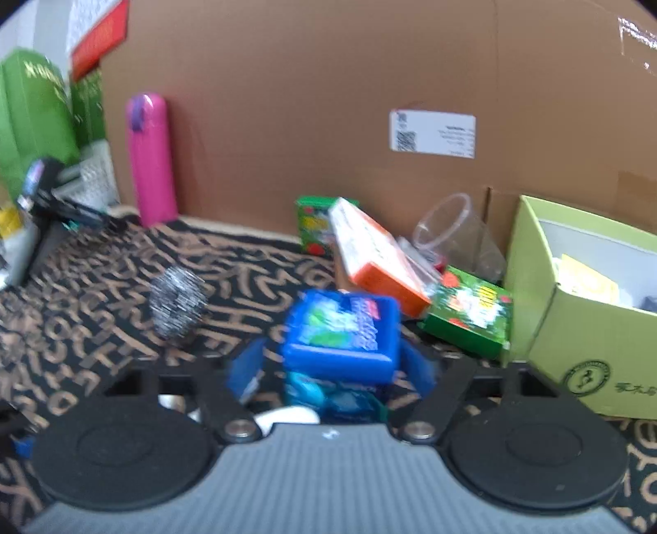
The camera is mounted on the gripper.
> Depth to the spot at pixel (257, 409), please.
About 162 millimeters.
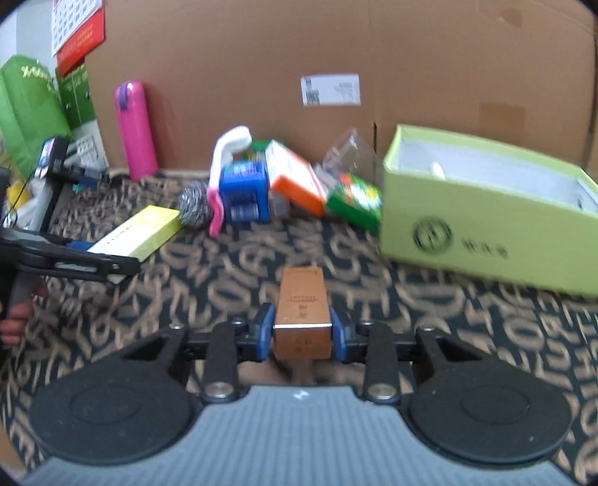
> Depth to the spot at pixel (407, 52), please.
About 264 millimeters.
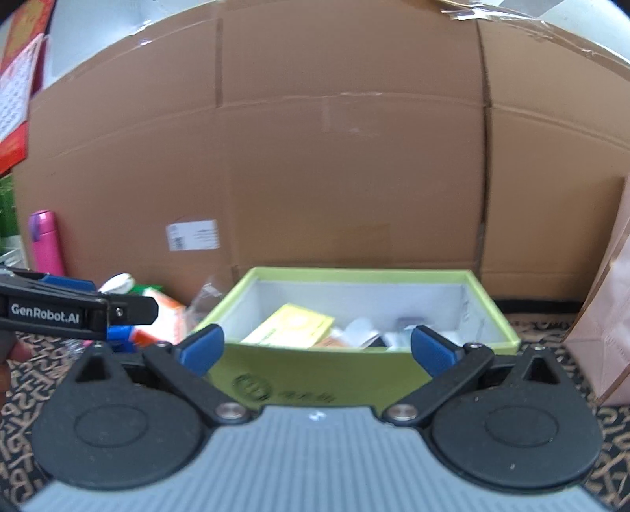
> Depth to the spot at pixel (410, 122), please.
About 309 millimeters.
